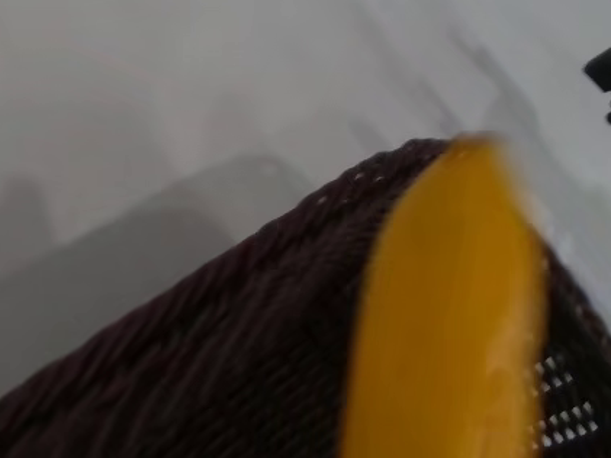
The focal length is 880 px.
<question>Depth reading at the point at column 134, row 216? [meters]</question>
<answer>I'd say 0.440 m.</answer>
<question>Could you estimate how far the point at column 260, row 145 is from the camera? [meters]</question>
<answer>I'd estimate 0.506 m.</answer>
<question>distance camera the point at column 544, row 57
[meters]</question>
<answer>Maybe 0.725 m.</answer>
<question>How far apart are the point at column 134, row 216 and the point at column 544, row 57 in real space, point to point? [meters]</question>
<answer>About 0.419 m apart.</answer>
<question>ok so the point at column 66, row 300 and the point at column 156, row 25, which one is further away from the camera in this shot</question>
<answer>The point at column 156, row 25, I'd say.</answer>
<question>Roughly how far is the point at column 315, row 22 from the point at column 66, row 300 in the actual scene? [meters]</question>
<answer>Around 0.265 m.</answer>
